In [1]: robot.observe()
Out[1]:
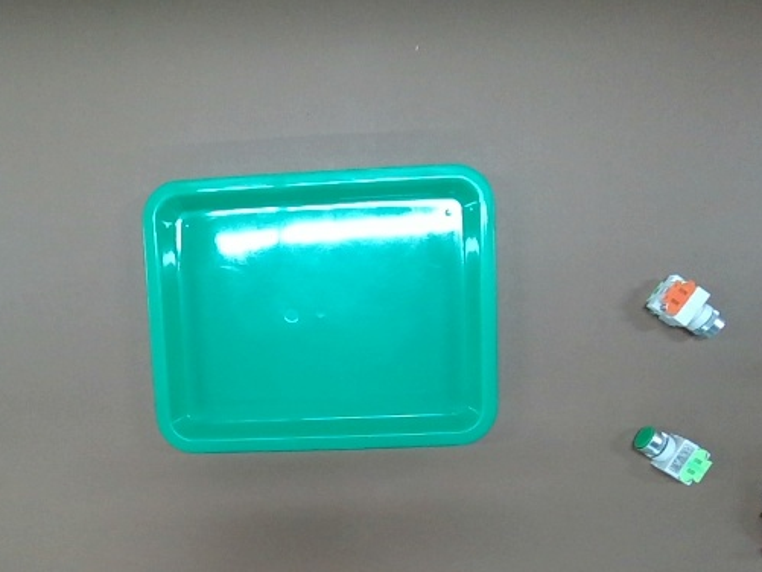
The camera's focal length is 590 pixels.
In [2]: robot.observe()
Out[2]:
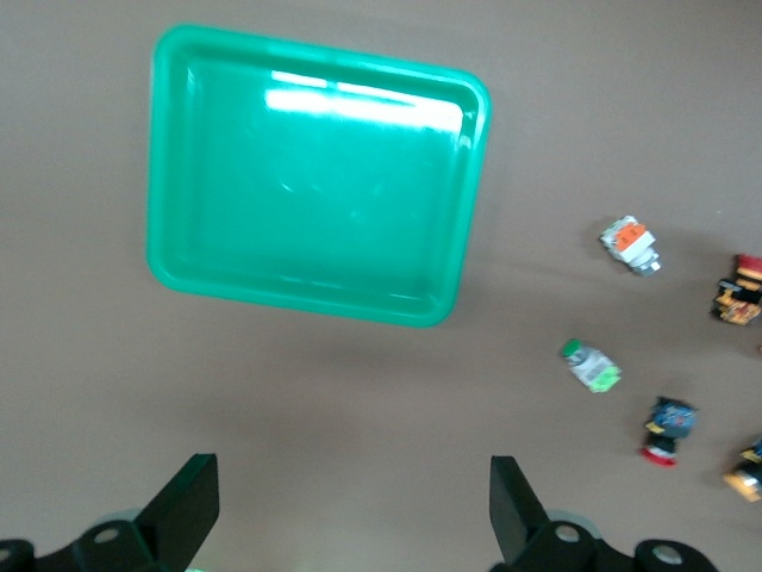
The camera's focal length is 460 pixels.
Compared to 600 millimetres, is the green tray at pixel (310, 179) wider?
no
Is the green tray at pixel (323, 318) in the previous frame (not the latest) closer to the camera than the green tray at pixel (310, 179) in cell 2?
no
